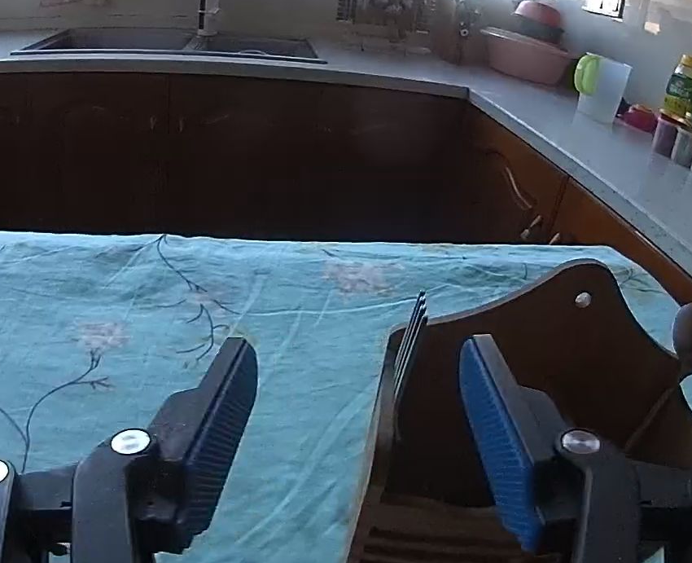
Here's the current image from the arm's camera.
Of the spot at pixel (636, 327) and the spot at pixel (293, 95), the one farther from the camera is the spot at pixel (293, 95).
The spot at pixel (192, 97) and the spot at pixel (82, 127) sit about 28cm from each other.
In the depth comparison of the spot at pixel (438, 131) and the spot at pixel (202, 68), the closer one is the spot at pixel (202, 68).
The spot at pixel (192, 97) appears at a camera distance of 104cm.
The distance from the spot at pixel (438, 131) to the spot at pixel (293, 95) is 37cm.
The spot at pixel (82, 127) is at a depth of 102cm.
